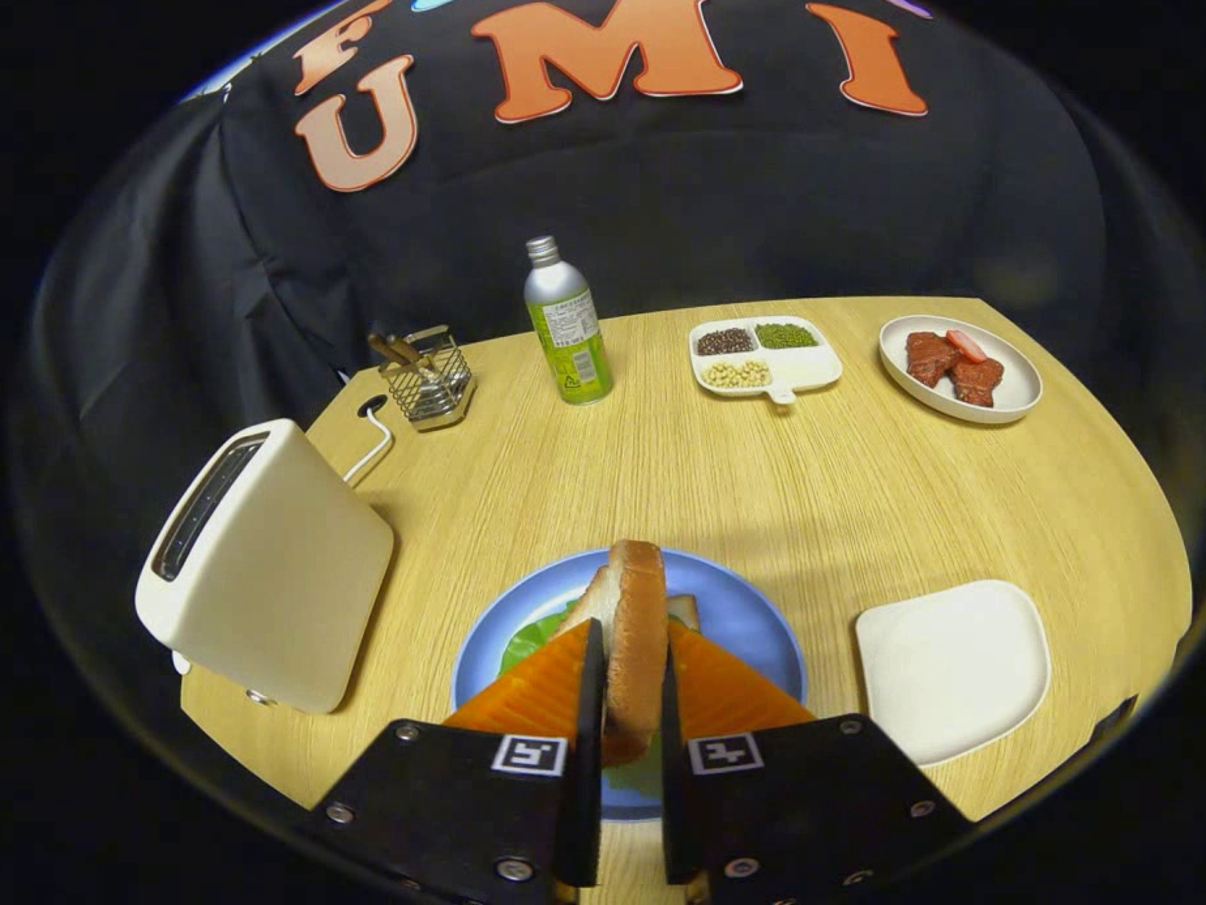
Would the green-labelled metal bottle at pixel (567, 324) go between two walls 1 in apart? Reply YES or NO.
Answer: NO
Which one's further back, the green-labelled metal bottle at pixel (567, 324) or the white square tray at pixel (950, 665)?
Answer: the green-labelled metal bottle
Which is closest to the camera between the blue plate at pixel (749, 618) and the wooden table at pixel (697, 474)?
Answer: the blue plate
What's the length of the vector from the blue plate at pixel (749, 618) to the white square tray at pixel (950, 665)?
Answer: 143 mm
